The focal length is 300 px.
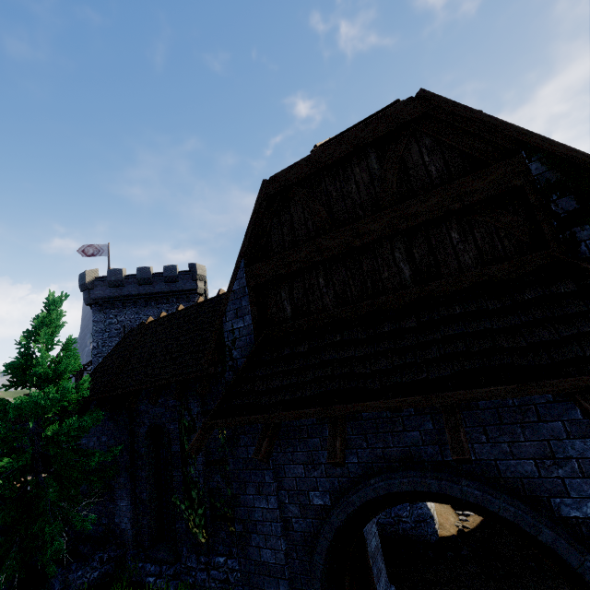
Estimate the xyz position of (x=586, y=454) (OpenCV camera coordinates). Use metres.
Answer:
(3.00, 1.64, 3.03)

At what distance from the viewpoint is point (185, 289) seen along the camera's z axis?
30.7 meters

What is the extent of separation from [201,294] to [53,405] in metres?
22.7

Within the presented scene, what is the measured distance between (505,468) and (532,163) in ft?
11.8

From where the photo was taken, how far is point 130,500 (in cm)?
1070

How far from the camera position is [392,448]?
3.97 m

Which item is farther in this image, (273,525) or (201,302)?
(201,302)

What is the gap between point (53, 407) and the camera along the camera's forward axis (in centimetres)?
954

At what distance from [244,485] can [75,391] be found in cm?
797

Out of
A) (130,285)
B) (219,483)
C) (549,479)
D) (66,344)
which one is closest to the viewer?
(549,479)

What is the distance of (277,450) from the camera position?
15.9 feet

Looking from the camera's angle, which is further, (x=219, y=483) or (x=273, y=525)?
(x=219, y=483)

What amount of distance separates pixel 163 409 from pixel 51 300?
18.9ft

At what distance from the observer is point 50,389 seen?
29.5 ft

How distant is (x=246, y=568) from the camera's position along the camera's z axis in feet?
15.6

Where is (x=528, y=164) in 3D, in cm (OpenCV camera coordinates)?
(285, -159, 360)

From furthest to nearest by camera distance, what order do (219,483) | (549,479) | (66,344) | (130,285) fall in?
(130,285) → (66,344) → (219,483) → (549,479)

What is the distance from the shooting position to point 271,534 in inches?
182

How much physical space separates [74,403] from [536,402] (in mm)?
12857

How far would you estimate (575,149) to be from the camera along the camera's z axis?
3.38 metres

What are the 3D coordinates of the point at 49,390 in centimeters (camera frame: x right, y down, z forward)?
(-747, 290, 897)

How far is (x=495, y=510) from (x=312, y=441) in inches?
91.8

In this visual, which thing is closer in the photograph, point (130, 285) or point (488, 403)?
point (488, 403)
